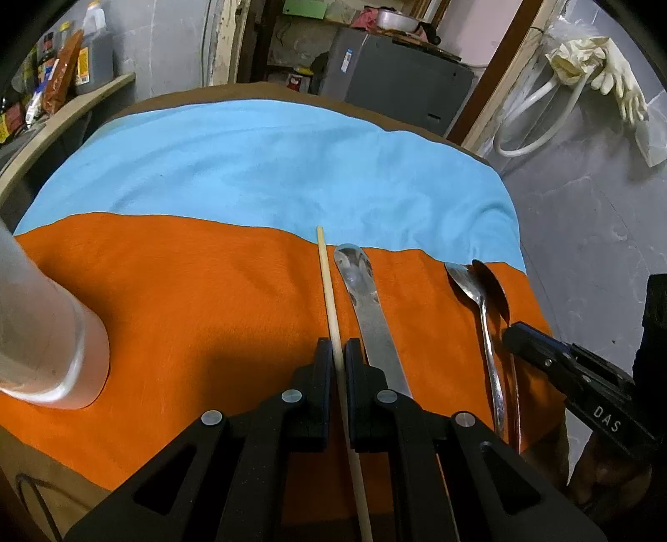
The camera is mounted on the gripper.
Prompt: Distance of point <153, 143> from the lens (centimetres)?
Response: around 14 cm

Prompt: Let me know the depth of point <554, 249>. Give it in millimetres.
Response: around 474 mm

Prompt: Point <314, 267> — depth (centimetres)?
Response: around 14 cm

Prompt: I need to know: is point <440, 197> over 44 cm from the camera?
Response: no

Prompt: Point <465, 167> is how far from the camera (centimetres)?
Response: around 23 cm

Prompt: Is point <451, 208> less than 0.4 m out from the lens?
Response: yes

